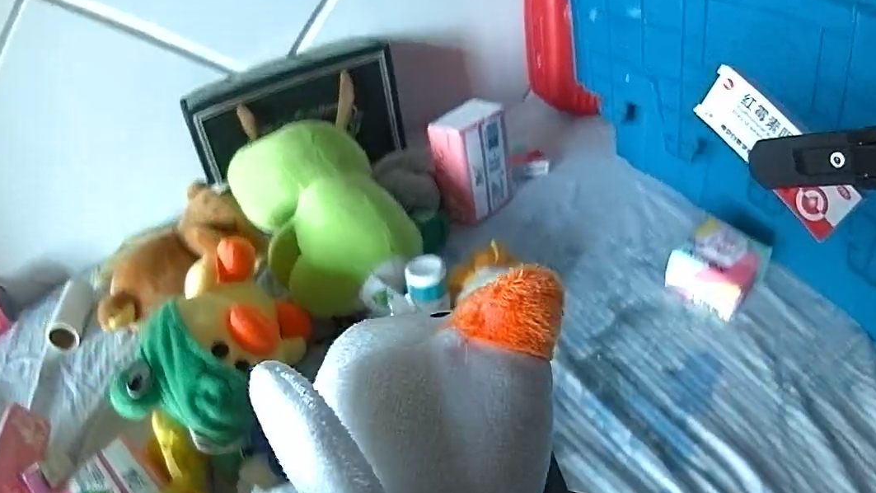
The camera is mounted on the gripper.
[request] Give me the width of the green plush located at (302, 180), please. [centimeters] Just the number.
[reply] 11.8
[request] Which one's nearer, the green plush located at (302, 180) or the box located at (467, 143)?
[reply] green plush
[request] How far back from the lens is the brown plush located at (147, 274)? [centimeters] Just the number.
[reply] 42.1
